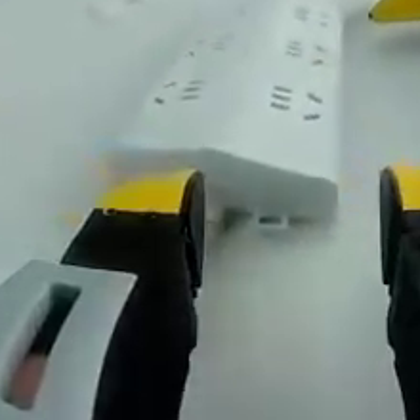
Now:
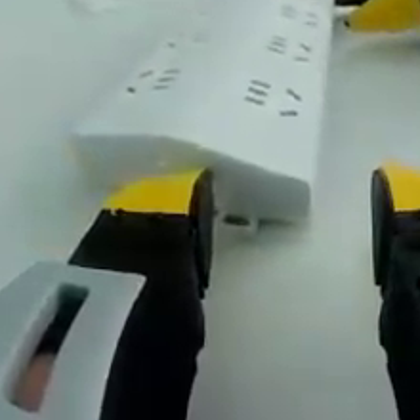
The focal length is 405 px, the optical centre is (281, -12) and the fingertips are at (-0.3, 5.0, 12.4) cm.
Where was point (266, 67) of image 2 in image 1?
[286, 72]
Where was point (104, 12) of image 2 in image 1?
[117, 18]
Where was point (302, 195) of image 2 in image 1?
[330, 194]
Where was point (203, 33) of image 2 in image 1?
[222, 40]
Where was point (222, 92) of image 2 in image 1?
[247, 100]
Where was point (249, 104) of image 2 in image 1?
[274, 109]
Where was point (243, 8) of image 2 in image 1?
[258, 12]
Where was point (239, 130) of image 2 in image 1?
[267, 137]
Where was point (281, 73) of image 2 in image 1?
[301, 77]
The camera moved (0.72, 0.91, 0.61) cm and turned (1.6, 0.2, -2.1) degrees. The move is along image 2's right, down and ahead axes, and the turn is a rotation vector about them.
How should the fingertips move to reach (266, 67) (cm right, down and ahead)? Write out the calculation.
Same point in image 1: (286, 72)
Lens distortion: small
Corrected for the turn = (286, 72) rotated by (-1.6, -0.2, 2.1) degrees = (281, 84)
Disparity in y = 84 - 67 = 17 px
Pixels from centre = 84 - (-12) = 96 px
Depth = (focal length * move down - pixels from centre * move ahead) / disparity = (405 * 0.91 - 96 * 0.61) / 17 = (368.55 - 58.56) / 17 = 309.99 / 17 = 18.2 cm
Right of the camera = (x - centre x) * depth / focal length = (266 - 281) * 18.2 / 405 = -0.7 cm
Down from the camera = (y - centre y) * depth / focal length = (67 - (-12)) * 18.2 / 405 = 3.6 cm
Offset = (right, down, depth) - fingertips = (-0.7, 3.6, 18.2) - (-0.3, 5.0, 12.4) = (-0.4, -1.4, 5.8) cm
Would the fingertips close on that exact spot? no
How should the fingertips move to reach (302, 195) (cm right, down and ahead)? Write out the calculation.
Same point in image 1: (330, 194)
Lens distortion: too large to triangulate
Depth by eye ~ 12.2 cm
Right of the camera ~ 0.7 cm
Down from the camera ~ 6.9 cm
Offset = (right, down, depth) - fingertips = (0.7, 6.9, 12.2) - (-0.3, 5.0, 12.4) = (1.0, 1.9, -0.2) cm
Would the fingertips close on that exact spot? no
